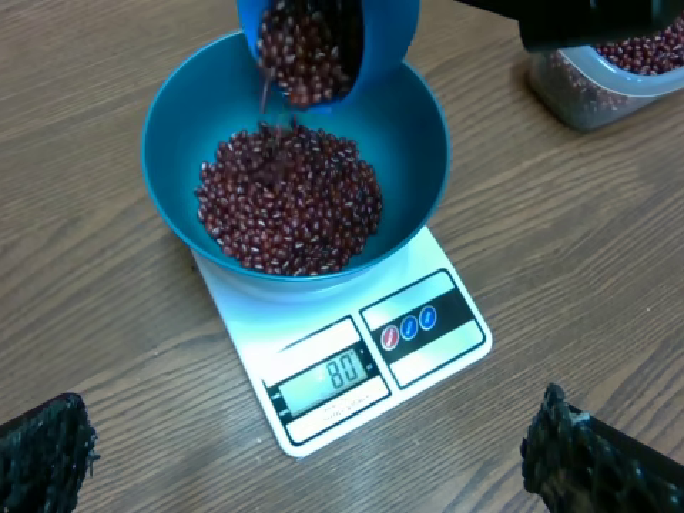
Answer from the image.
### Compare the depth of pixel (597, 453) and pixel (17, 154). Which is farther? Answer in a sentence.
Depth comparison of pixel (597, 453) and pixel (17, 154): the farther is pixel (17, 154).

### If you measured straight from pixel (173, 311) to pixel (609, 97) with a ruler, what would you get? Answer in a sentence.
Taking depth into account, pixel (173, 311) and pixel (609, 97) are 13.7 in apart.

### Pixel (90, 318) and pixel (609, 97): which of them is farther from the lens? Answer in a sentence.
Given pixel (90, 318) and pixel (609, 97), the farther one from the lens is pixel (609, 97).

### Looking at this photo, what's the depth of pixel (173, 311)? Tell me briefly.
The camera is separated from pixel (173, 311) by 12.1 in.

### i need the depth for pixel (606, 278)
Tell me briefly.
The camera's distance to pixel (606, 278) comes out to 13.6 in.

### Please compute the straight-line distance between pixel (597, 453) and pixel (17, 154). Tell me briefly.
From pixel (597, 453) to pixel (17, 154) it is 16.2 in.

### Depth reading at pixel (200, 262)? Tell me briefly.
The z-distance from the camera to pixel (200, 262) is 11.9 in.

